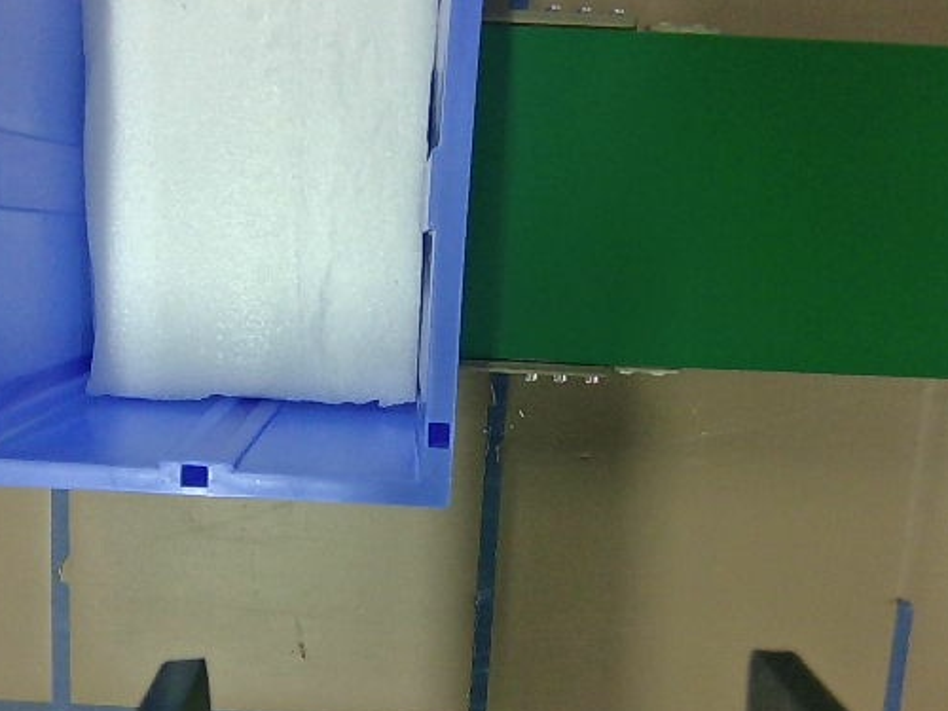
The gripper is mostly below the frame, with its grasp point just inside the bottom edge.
Does the end effector have to travel left to line up with the green conveyor belt?
no
Does the TCP fall short of the green conveyor belt after 5 inches along its heading?
yes
If I want the jaws centered on the green conveyor belt vertically in the wrist view, how far up or down do I go? (in inches)
up by 4.0
